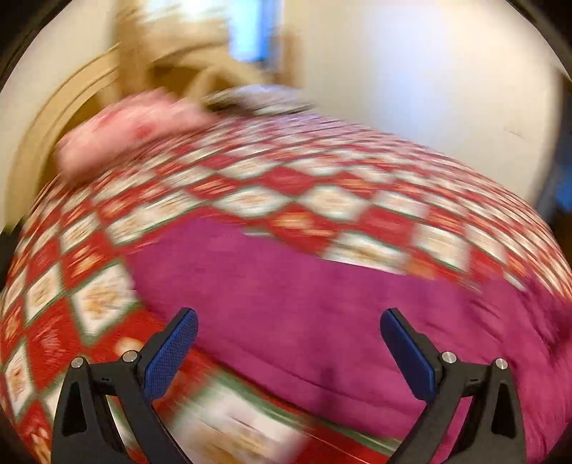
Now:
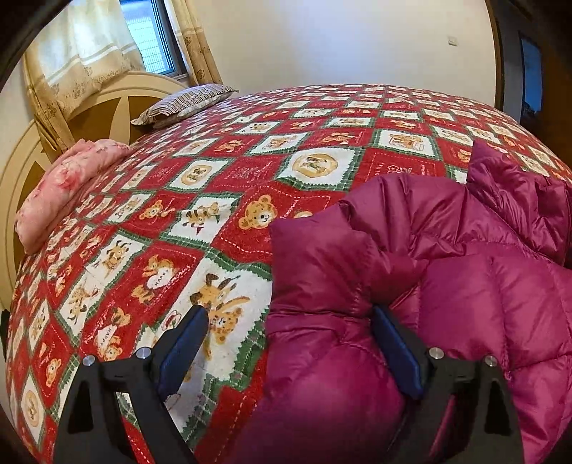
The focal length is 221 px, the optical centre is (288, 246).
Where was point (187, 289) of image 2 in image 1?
hidden
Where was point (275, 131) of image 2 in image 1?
[393, 188]
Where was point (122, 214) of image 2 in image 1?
[248, 208]
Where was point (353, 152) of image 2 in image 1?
[464, 243]
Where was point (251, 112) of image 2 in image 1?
[351, 148]
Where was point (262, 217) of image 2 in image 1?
hidden
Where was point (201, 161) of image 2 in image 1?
[334, 189]
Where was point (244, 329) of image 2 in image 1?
hidden
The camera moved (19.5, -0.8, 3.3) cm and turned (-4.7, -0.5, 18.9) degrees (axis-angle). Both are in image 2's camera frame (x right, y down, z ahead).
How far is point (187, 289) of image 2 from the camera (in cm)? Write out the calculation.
In image 1: hidden, so can't triangulate
Estimated depth ≈ 15.3 cm
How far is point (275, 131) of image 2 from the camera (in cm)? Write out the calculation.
In image 1: (393, 188)
Lens distortion: too large to triangulate
Estimated depth ≈ 37.4 cm
